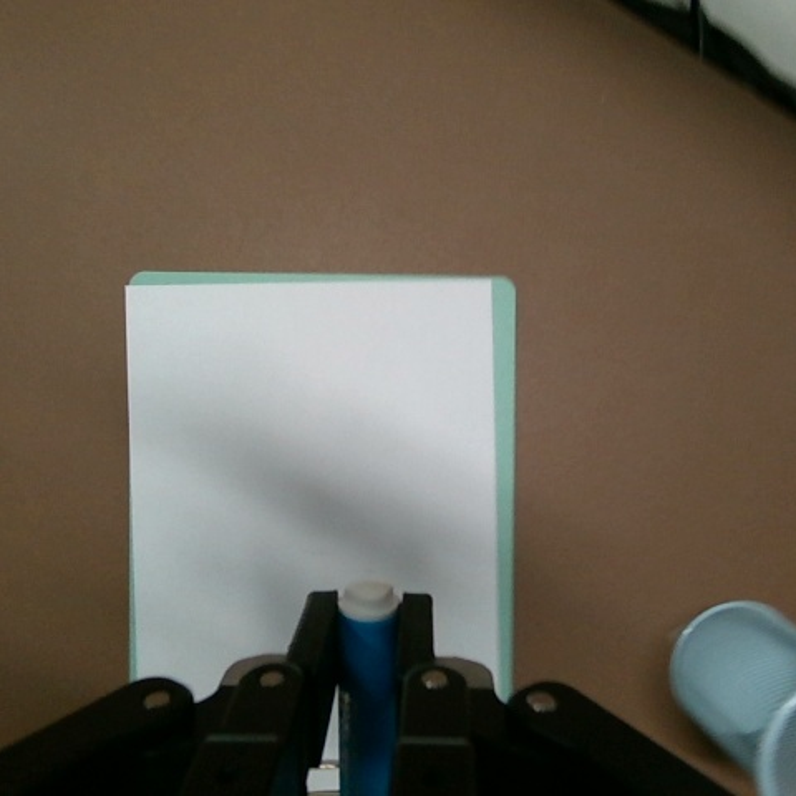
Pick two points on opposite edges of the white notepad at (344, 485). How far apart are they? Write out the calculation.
Actual size ≈ 22.0 cm
Endpoints: (131, 485), (511, 485)
Apparent size = 511 - 131 = 380 px
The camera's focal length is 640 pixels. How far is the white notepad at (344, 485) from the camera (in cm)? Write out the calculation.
Distance from the camera = focal length * actual size / apparent size = 640 * 22.0 / 380 = 37.1 cm
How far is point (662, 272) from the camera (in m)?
0.39
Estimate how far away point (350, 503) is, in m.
0.37
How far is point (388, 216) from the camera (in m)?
0.37
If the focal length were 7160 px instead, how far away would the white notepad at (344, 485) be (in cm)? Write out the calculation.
Distance from the camera = focal length * actual size / apparent size = 7160 * 22.0 / 380 = 414.5 cm
